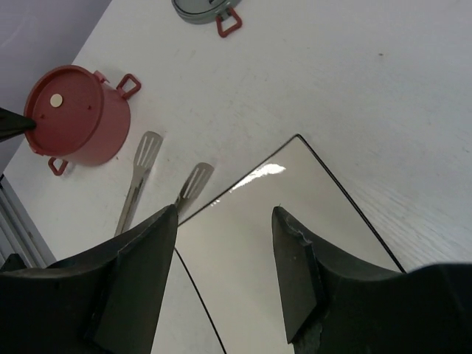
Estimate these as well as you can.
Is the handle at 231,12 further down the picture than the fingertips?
No.
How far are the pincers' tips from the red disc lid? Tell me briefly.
0.421 m, roughly.
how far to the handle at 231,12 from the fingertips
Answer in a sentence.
I'd put it at 0.384 m.
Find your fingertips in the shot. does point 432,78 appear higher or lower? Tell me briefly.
In the shot, point 432,78 appears higher than the fingertips.
